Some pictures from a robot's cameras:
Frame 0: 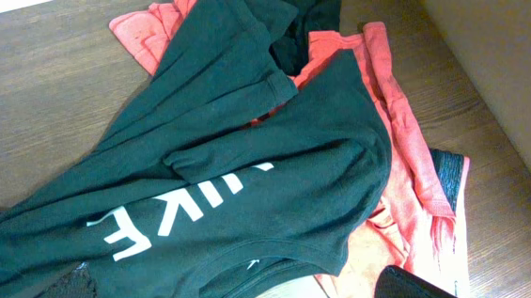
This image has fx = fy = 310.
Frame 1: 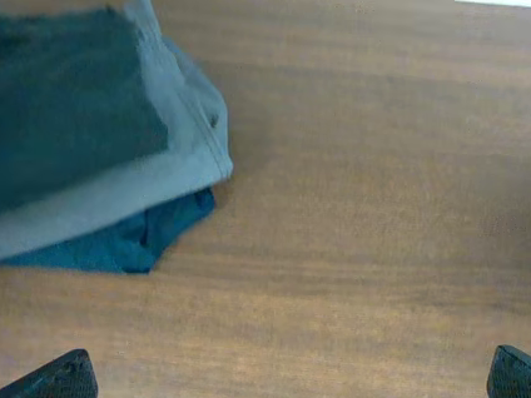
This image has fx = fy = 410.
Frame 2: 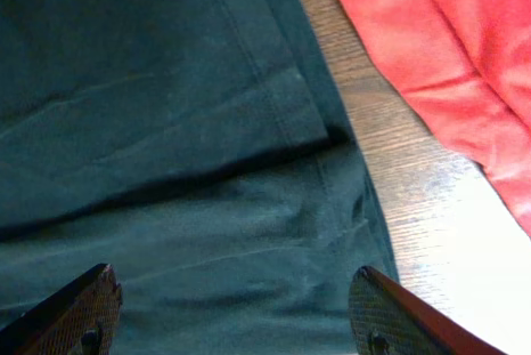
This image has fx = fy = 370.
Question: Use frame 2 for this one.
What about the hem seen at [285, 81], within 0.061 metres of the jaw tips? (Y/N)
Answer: N

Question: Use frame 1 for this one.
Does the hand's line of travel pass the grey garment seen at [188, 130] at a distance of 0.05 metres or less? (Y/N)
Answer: N

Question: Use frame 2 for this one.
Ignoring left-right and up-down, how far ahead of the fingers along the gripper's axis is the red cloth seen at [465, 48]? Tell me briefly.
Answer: 0.102 metres forward.

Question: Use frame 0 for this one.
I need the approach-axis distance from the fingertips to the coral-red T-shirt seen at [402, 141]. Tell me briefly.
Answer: Looks like 0.341 metres.

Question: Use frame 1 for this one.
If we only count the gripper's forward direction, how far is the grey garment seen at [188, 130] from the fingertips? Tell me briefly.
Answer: Approximately 0.289 metres.

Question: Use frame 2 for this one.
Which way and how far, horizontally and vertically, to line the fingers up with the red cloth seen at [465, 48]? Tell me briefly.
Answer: 0.106 metres right and 0.043 metres up should do it.

